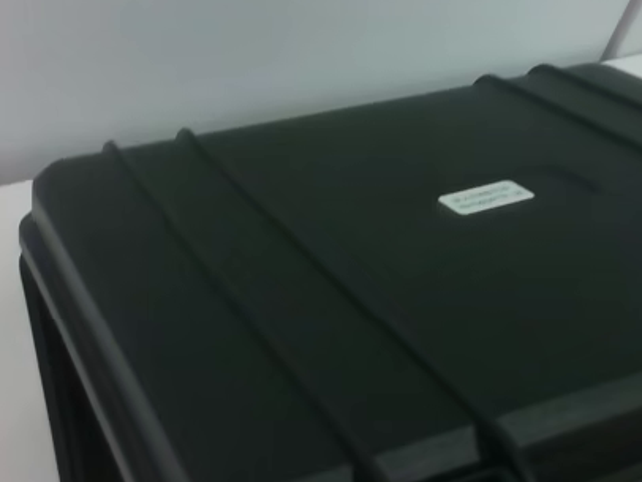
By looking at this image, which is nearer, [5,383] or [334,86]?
[5,383]

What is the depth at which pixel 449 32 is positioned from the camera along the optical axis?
558 mm

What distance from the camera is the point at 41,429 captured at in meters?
0.426

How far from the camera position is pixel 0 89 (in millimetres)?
466

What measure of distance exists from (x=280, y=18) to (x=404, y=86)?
11.0 cm

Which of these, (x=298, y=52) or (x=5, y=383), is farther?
(x=298, y=52)

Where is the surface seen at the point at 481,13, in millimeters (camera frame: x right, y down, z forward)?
(93, -132, 556)

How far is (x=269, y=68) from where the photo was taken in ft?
1.718

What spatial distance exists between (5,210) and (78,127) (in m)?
0.057

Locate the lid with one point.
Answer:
[443,318]

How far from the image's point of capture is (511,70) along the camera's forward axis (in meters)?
0.606

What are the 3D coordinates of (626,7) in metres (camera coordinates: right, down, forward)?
(0.191, -0.147, 0.606)

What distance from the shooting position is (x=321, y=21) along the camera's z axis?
0.511 metres

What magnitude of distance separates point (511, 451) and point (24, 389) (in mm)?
261

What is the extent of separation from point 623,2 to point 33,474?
436 mm

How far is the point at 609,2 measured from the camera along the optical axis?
1.948 feet

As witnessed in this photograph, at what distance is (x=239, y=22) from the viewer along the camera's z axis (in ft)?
1.606
